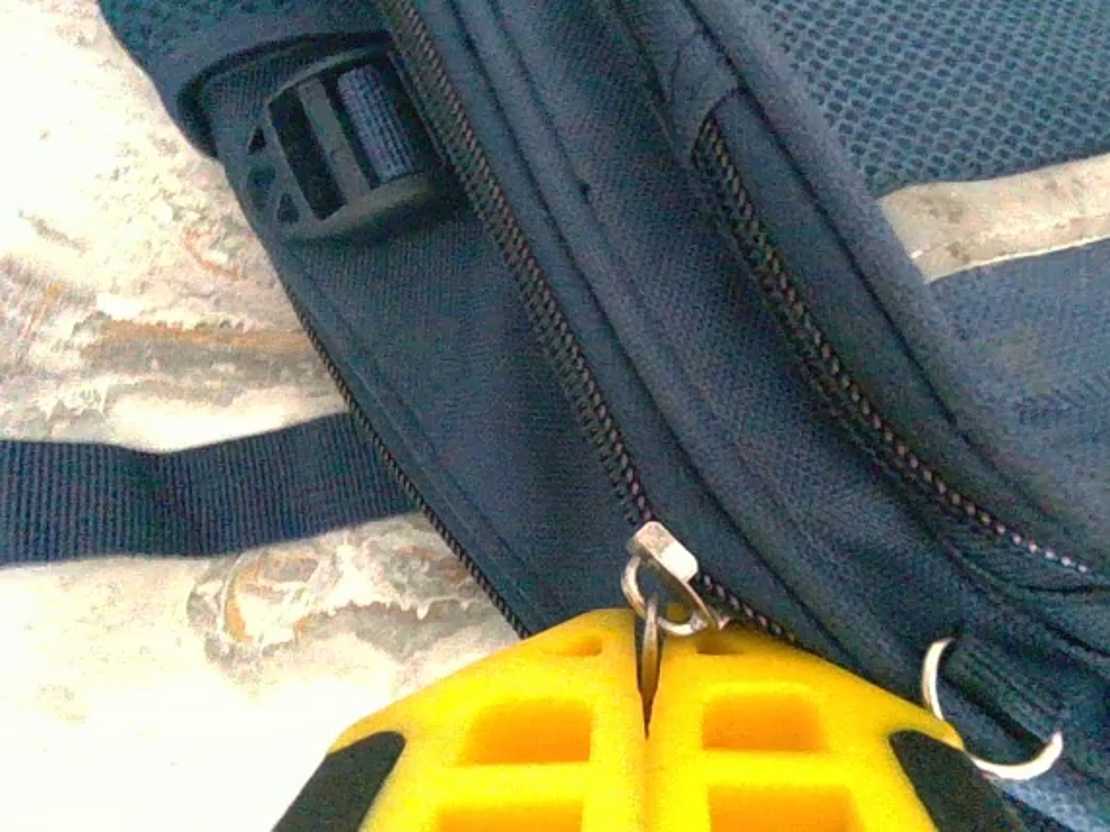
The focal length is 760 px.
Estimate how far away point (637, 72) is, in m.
0.091
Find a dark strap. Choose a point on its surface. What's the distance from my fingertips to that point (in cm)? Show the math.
Where the fingertips would meet: at (641, 654), depth ≈ 9.3 cm
Dark strap: at (177, 495), depth ≈ 15.3 cm
Forward = object depth - fingertip depth = 15.3 - 9.3 = 6.0 cm
Right of the fingertips ≈ -9.3 cm
Down from the fingertips ≈ -0.9 cm
Straight-line distance = √(forward² + right² + down²) = √(6.0² + (-9.3)² + (-0.9)²) = 11.1 cm
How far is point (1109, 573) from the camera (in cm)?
7.6
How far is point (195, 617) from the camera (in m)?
0.149
